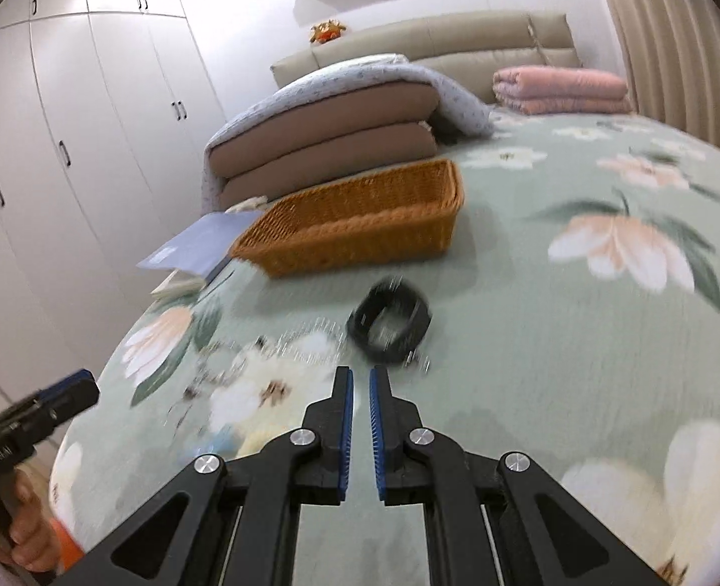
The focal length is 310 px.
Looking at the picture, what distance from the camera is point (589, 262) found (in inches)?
9.34

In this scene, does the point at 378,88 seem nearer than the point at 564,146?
No

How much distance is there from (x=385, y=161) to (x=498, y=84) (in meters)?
1.11

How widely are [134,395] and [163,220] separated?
52.45 inches

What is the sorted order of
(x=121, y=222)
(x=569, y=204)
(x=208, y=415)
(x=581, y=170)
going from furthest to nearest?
(x=121, y=222)
(x=581, y=170)
(x=569, y=204)
(x=208, y=415)

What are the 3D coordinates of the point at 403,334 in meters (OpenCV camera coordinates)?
(0.030, 0.029, 0.212)

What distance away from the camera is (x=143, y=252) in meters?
1.17

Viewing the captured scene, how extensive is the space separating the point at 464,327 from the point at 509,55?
1.90 meters

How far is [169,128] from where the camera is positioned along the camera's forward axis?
1329 millimetres

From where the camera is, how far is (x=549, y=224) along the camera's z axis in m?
0.31

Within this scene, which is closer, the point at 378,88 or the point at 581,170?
the point at 581,170

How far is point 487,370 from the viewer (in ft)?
0.64

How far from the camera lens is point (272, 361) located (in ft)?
0.88

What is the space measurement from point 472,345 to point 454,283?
80 mm

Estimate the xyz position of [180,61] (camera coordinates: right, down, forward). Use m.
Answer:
(-1.180, -1.529, 1.344)

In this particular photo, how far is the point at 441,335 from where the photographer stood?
235mm

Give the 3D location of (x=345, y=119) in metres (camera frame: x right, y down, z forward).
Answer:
(-0.036, -0.431, 0.681)

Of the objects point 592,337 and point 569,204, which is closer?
point 592,337

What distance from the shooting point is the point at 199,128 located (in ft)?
5.16

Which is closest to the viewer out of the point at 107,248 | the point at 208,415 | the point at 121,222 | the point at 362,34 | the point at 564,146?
the point at 208,415

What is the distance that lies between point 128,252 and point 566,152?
1583mm

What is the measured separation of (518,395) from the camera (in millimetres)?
170

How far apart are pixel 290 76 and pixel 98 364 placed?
1.82 metres
